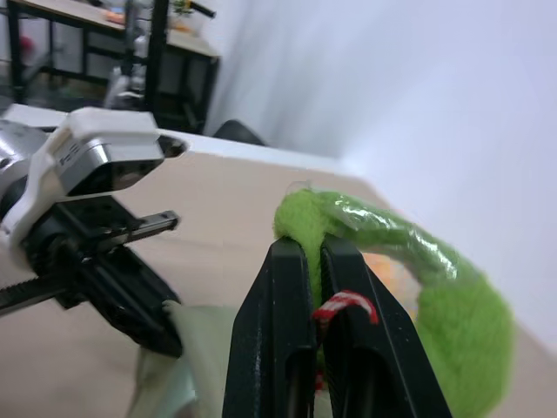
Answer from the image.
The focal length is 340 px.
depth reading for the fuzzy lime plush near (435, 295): 0.101m
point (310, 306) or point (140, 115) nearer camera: point (310, 306)
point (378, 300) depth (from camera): 0.067m
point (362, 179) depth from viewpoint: 0.843m
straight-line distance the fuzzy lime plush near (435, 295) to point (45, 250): 0.184m
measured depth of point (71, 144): 0.158m
